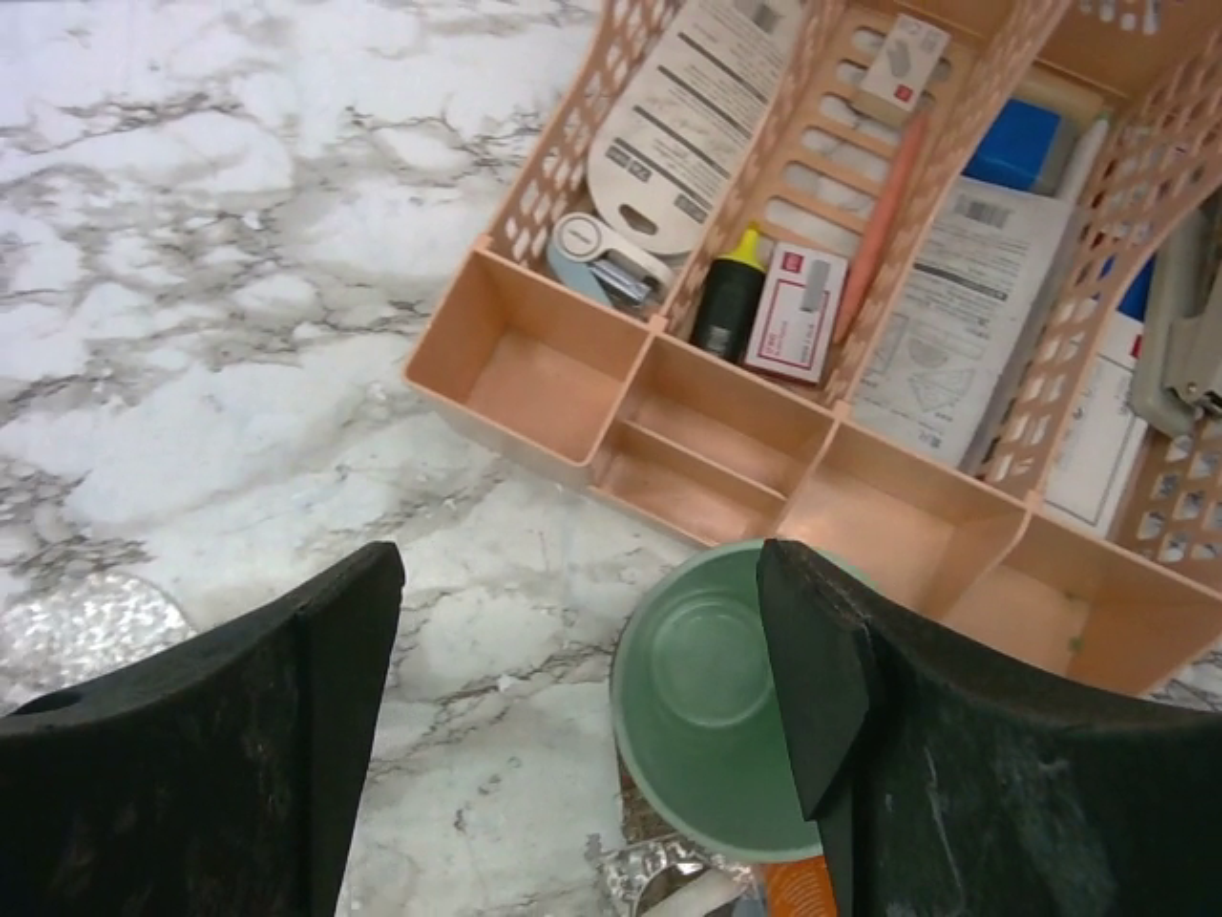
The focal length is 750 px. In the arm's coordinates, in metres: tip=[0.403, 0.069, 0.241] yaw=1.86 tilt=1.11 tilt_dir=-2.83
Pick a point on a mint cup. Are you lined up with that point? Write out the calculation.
Mint cup: pixel (713, 698)
Spot straight below the gripper: (610, 605)
Error right in the image ≈ 0.046 m
Error up in the image ≈ -0.042 m
Image right, in the arm's axes = (cos(yaw), sin(yaw)) = (cos(1.86), sin(1.86)) = (-0.285, 0.958)
Image up, in the arm's axes = (-sin(yaw), cos(yaw)) = (-0.958, -0.285)
Move = error right × image right + error up × image up = 0.046 × (-0.285, 0.958) + (-0.042) × (-0.958, -0.285) = (0.027, 0.056) m
Target = tip + move = (0.403, 0.069) + (0.027, 0.056) = (0.430, 0.125) m
Distance to move = √(0.027² + 0.056²) = 0.062 m
Lined up (within 0.02 m)? 0.062 ≥ 0.02, so no
